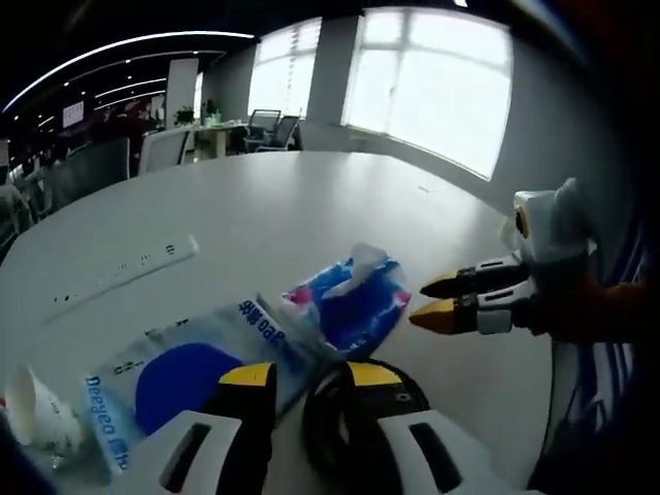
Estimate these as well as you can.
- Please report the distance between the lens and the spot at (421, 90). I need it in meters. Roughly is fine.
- About 1.50 meters.
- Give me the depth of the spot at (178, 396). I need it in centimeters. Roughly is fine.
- I'd estimate 13 centimeters.
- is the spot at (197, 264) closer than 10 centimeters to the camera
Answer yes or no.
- no
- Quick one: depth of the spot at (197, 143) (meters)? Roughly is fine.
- That's 3.58 meters.
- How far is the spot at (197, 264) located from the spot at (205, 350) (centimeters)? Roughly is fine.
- Just about 15 centimeters.
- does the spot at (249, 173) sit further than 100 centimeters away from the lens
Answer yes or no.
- no
